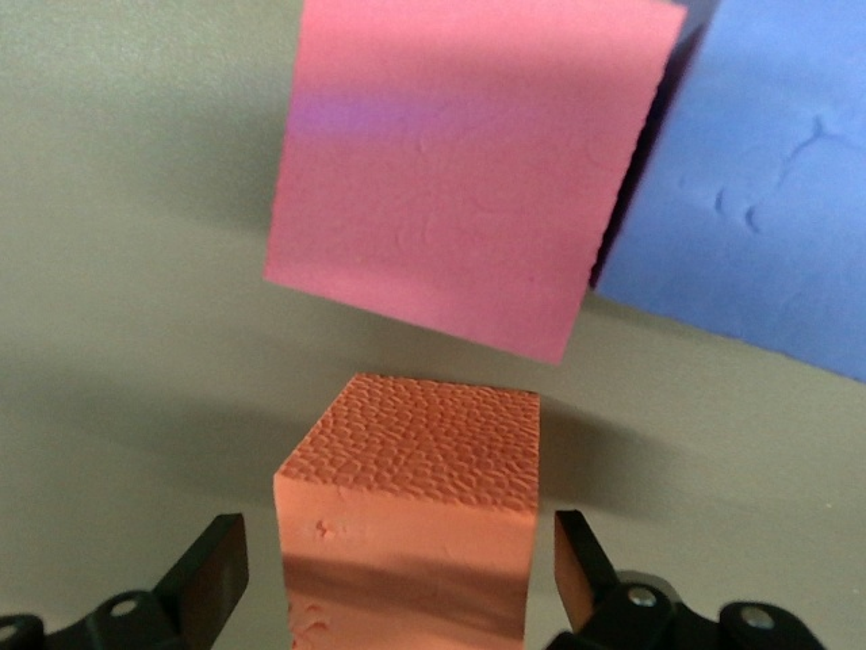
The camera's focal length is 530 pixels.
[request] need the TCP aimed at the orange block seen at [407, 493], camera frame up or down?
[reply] Up
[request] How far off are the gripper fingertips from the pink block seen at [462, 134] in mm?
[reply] Approximately 121 millimeters
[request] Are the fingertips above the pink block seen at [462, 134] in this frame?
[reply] No
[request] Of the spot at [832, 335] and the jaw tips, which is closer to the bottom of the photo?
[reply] The jaw tips
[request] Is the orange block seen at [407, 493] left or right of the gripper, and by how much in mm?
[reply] 4 millimeters right
